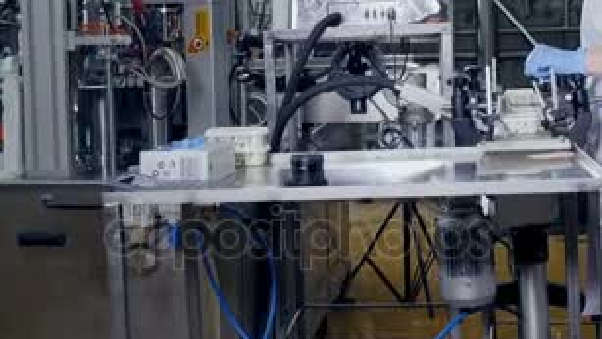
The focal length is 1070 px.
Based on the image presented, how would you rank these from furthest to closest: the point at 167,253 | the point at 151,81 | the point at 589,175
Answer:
the point at 151,81, the point at 167,253, the point at 589,175

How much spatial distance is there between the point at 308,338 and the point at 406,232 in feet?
2.13

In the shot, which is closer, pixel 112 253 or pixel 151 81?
pixel 112 253

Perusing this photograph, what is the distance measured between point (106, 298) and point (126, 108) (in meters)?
0.65

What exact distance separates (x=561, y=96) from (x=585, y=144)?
10 centimetres

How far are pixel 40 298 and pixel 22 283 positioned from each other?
48 mm

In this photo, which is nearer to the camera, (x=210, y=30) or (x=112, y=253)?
(x=112, y=253)

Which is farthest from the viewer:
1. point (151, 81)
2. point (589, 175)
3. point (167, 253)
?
point (151, 81)

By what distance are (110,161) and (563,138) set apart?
37.7 inches

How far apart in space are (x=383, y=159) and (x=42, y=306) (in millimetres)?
768

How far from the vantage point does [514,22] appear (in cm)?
538

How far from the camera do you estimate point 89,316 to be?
85.9 inches

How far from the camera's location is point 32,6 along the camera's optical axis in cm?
217

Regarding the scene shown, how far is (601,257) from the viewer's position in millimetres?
1653

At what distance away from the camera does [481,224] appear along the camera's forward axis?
1776mm

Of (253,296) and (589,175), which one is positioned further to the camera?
(253,296)

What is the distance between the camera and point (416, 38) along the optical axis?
2.99 m

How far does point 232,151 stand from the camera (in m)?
1.91

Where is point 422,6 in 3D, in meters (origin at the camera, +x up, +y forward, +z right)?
(0.43, 2.85, 0.32)

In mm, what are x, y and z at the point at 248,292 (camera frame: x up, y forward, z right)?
(-264, 2314, -114)

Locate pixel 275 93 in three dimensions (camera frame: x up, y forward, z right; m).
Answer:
(0.21, 2.88, -0.07)

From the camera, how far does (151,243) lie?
2.00 m

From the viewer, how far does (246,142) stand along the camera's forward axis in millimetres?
1958
